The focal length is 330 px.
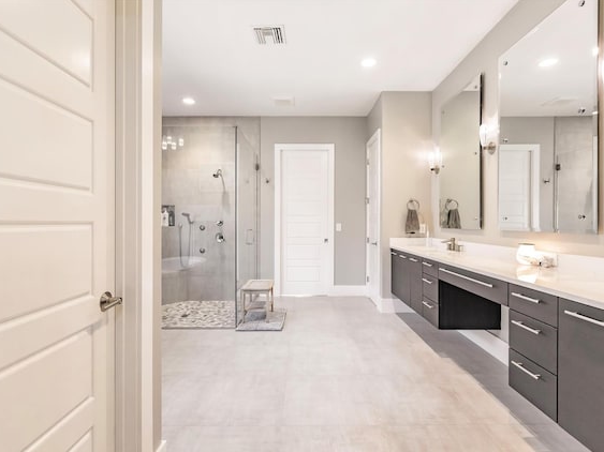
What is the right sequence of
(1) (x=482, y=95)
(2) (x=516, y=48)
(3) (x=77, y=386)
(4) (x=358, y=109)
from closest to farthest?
1. (3) (x=77, y=386)
2. (2) (x=516, y=48)
3. (1) (x=482, y=95)
4. (4) (x=358, y=109)

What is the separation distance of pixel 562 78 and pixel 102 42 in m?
2.51

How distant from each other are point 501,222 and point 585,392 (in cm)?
165

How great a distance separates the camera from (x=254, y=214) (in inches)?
195

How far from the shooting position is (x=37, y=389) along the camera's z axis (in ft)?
2.91

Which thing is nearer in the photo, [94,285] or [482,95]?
[94,285]

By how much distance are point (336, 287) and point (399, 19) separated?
3580 millimetres

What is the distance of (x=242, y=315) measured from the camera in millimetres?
3826

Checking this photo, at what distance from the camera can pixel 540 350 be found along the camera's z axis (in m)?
1.52

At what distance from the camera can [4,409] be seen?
780mm

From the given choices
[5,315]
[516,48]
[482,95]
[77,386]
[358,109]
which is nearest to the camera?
[5,315]

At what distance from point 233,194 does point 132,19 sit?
9.47ft

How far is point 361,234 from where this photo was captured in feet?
16.6

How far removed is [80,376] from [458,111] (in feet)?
12.1

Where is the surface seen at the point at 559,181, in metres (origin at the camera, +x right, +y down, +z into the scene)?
(1.63, -0.28, 2.06)

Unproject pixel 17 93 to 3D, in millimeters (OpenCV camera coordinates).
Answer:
(-698, -326, 803)

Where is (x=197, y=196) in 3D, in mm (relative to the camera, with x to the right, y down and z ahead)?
(-1341, -381, 4202)

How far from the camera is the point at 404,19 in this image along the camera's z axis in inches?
103

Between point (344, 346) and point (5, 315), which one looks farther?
point (344, 346)

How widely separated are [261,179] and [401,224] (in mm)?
2253

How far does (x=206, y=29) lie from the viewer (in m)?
2.74

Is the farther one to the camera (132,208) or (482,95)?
(482,95)

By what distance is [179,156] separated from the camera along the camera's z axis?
413 cm
